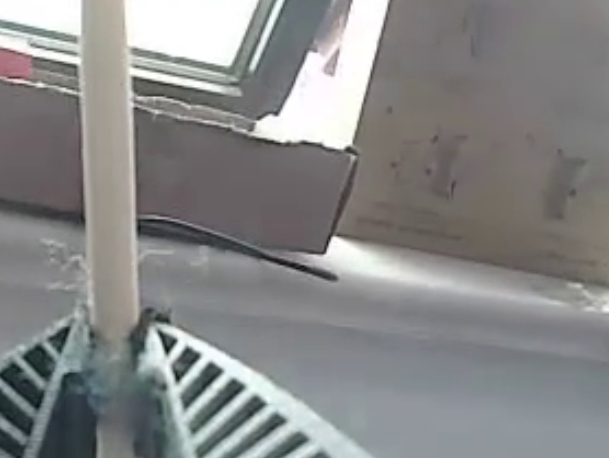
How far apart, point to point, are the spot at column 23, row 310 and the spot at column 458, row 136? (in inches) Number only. 9.6
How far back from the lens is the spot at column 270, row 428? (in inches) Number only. 4.0
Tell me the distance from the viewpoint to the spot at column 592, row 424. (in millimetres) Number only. 568
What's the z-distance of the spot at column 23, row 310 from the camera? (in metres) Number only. 0.434
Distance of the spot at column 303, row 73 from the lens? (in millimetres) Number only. 820
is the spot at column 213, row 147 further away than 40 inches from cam No
